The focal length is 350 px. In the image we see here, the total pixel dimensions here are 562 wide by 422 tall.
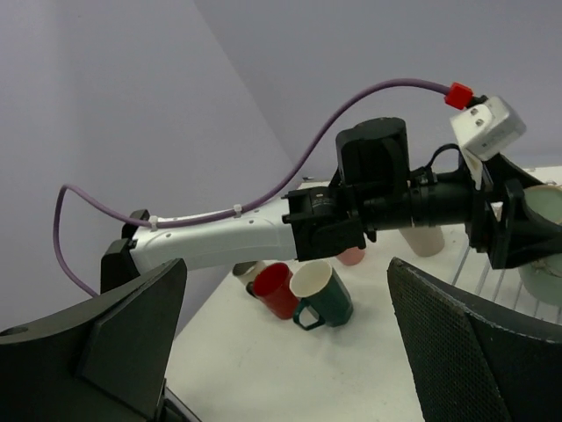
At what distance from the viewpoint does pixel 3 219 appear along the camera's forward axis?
2.229 feet

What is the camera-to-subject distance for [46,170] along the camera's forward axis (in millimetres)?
724

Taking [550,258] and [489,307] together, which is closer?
[489,307]

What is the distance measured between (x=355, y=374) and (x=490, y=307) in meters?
0.51

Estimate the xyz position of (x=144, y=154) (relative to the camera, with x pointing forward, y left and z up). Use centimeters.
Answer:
(85.7, 35.8, 15.5)

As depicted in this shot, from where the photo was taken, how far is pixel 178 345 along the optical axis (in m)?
0.84

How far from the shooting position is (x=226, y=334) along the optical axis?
781mm

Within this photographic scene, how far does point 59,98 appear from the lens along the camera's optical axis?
29.00 inches

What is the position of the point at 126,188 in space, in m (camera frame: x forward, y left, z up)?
(0.830, 0.391, 0.067)

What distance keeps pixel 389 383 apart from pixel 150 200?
26.74 inches

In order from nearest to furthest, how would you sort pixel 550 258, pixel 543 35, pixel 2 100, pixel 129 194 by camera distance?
1. pixel 550 258
2. pixel 543 35
3. pixel 2 100
4. pixel 129 194

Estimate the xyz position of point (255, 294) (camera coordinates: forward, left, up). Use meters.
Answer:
(0.692, 0.064, -0.157)

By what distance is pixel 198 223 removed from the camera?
374 mm

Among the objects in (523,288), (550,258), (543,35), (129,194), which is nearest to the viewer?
(550,258)

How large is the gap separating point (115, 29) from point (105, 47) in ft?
0.17

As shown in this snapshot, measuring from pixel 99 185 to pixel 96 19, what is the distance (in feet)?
1.24

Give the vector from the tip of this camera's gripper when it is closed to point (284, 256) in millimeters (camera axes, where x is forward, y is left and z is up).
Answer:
(220, 3, -24)

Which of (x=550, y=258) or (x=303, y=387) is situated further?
(x=303, y=387)

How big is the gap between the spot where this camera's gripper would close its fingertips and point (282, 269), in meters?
0.58

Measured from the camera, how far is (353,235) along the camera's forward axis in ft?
1.16

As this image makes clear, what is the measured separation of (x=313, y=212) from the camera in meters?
0.36

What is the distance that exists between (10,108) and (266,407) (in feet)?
2.48

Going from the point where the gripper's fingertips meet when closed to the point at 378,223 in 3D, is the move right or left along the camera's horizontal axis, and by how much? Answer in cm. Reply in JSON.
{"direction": "right", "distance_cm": 9.6}

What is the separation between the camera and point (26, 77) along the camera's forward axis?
0.70 metres

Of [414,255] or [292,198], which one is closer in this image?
[292,198]

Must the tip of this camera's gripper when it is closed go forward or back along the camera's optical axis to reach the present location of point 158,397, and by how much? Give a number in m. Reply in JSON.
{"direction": "back", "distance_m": 0.032}

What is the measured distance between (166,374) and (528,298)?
73.2 cm
